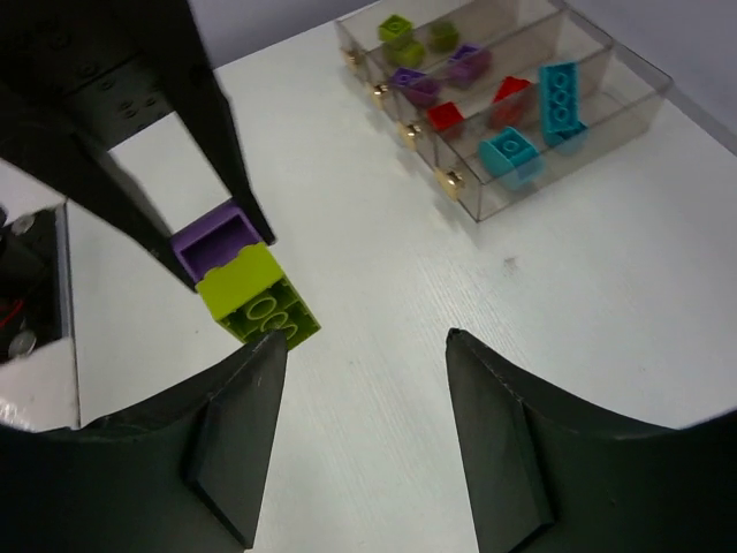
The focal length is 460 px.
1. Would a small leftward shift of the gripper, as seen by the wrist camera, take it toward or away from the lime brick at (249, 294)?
toward
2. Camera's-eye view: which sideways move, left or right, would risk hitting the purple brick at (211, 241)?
left
